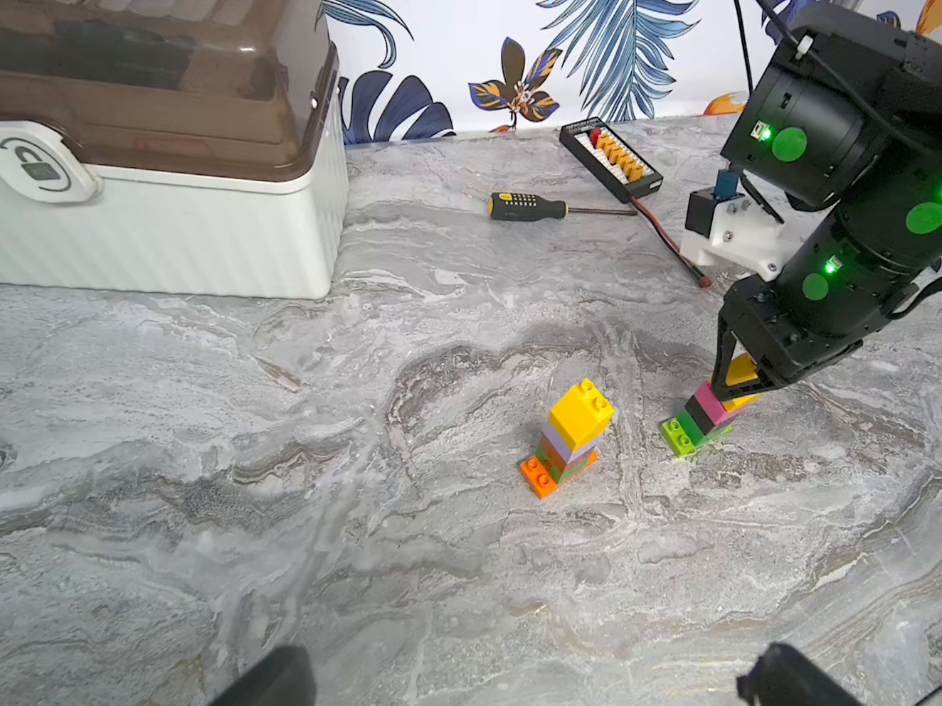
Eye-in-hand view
Identify whichever of the black-and-yellow screwdriver at x=511, y=205 and the yellow top brick at x=581, y=416 lies farther from the camera.
=> the black-and-yellow screwdriver
If you measured straight from the yellow top brick at x=581, y=416 to the black-and-yellow screwdriver at x=511, y=205 with a ruler, what would you get?
=> approximately 30.8 centimeters
For my lab report, what is the width of the yellow top brick at x=581, y=416?
=> approximately 4.0 centimeters
